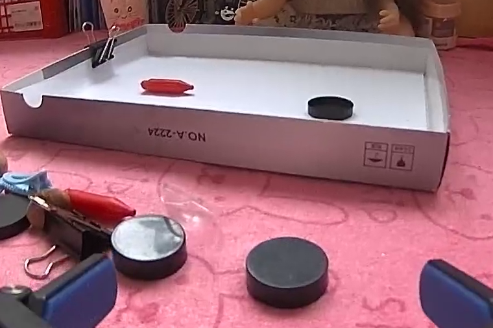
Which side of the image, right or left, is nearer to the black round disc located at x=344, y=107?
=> Right.
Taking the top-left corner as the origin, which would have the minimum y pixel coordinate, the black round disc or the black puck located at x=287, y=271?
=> The black round disc.
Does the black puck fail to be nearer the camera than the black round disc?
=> No.
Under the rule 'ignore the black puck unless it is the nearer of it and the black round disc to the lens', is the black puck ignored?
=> No.
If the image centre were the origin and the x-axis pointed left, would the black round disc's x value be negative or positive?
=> Negative.
